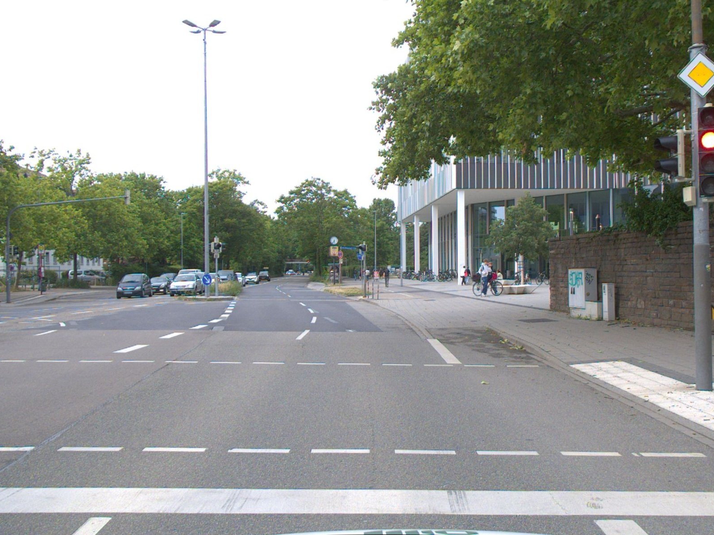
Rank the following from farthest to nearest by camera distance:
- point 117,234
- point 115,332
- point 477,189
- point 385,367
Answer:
point 117,234 > point 477,189 > point 115,332 > point 385,367

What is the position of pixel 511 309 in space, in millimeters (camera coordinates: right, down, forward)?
(5518, 1427, 25615)

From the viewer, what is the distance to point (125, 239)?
70530 millimetres

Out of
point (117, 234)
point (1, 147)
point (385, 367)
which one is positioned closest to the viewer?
point (385, 367)

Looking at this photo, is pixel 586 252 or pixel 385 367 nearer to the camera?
pixel 385 367

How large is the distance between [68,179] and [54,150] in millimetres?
11257

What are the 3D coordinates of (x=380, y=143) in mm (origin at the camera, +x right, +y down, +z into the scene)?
(656, -3205, 19504)

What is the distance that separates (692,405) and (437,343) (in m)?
7.48

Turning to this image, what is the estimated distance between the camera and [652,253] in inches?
681

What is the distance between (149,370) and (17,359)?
10.3ft

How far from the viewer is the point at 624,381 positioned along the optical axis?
989 cm

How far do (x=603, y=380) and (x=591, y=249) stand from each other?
11284 mm

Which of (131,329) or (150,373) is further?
(131,329)

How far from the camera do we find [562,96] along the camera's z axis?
45.1ft

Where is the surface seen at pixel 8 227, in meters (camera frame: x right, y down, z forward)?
(-22.43, -2.46, 47.19)

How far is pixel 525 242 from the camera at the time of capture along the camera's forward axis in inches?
1855

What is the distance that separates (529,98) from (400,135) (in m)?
5.66

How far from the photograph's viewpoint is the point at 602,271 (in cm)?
2002

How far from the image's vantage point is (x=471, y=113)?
70.5 ft

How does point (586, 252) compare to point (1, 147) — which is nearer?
point (586, 252)

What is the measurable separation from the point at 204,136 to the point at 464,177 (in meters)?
29.5

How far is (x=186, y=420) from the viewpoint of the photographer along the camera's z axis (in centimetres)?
725

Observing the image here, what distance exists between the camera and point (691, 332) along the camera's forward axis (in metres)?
14.9
